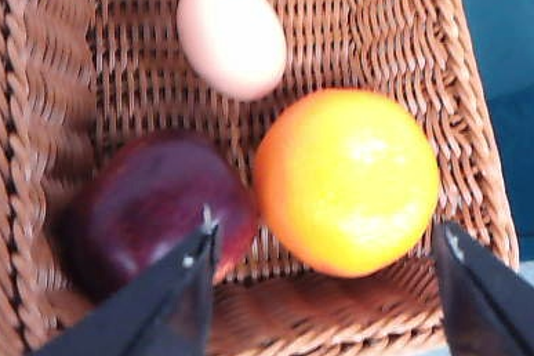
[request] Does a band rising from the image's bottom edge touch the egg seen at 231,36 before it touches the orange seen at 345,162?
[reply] No.
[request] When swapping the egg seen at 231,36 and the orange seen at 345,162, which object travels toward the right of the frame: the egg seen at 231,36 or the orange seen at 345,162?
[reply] The egg.
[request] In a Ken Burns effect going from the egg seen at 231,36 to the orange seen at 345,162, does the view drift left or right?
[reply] Right.
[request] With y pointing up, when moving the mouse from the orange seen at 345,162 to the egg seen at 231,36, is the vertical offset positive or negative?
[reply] Positive.
